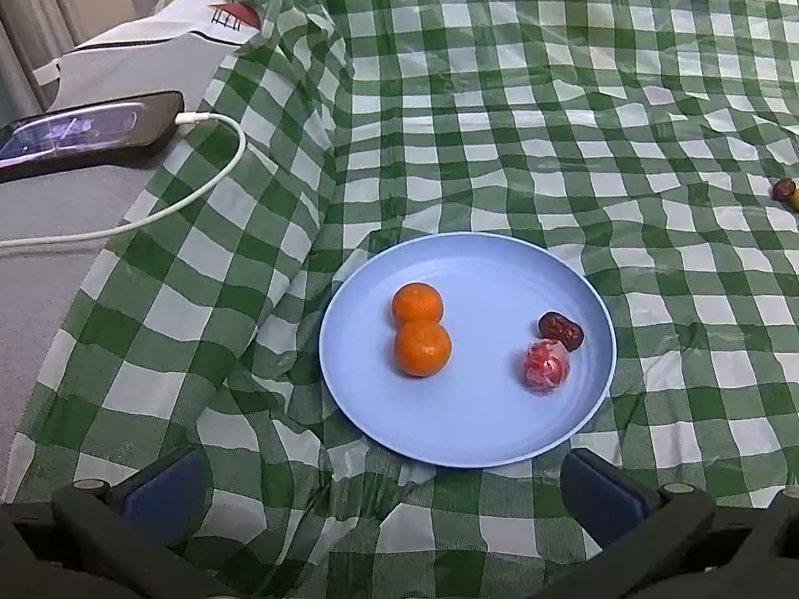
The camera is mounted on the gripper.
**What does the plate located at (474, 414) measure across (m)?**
~0.20 m.

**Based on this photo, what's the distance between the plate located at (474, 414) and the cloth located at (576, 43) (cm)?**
~51 cm.

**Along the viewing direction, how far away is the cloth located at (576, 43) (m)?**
~0.59 m.

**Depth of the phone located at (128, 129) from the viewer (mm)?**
~321 mm.

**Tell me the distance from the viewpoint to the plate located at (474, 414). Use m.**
~0.34 m.

